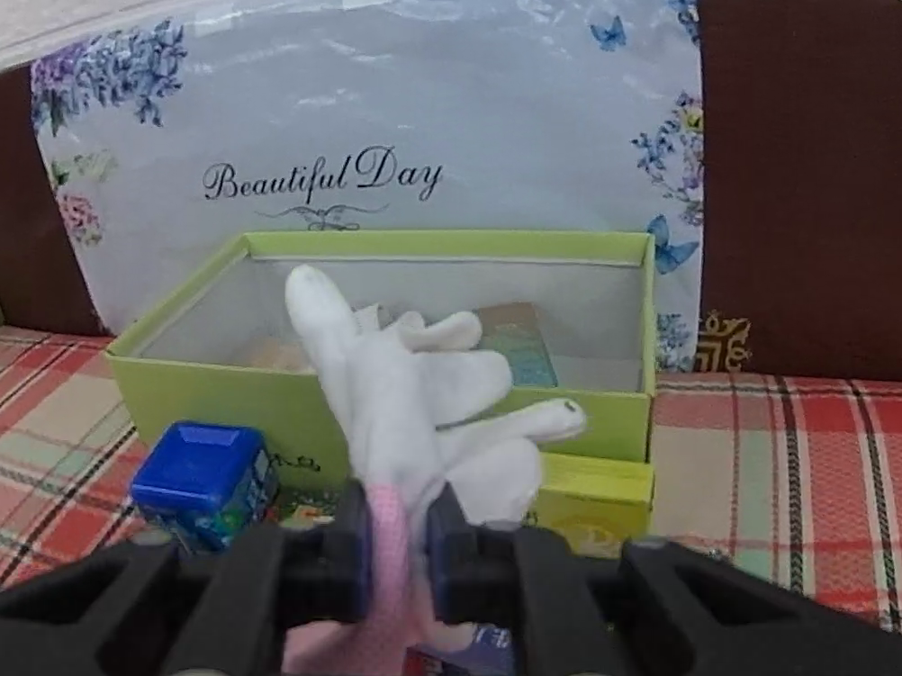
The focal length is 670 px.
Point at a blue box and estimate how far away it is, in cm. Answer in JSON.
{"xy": [210, 479], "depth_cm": 29.9}
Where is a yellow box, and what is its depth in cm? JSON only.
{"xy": [595, 503], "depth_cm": 24.8}
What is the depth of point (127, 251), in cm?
51.6
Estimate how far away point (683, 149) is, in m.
0.345
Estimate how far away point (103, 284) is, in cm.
54.5
